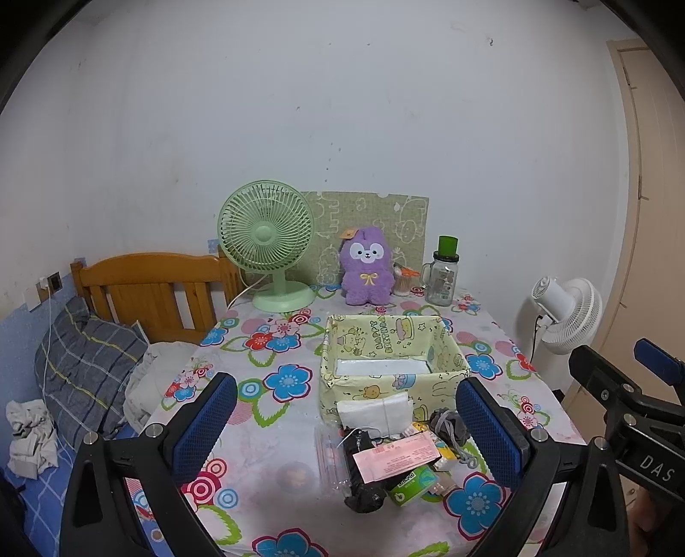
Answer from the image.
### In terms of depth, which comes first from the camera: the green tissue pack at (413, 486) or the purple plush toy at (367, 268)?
The green tissue pack, it seems.

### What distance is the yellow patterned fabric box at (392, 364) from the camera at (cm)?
I'd say 46.2 centimeters.

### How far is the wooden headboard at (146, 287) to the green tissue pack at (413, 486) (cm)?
Close to 103.0 centimeters.

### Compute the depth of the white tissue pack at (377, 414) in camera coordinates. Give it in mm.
Somewhere near 299 millimeters.

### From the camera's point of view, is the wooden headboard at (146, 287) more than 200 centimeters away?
No

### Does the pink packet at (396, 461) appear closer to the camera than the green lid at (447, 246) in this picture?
Yes

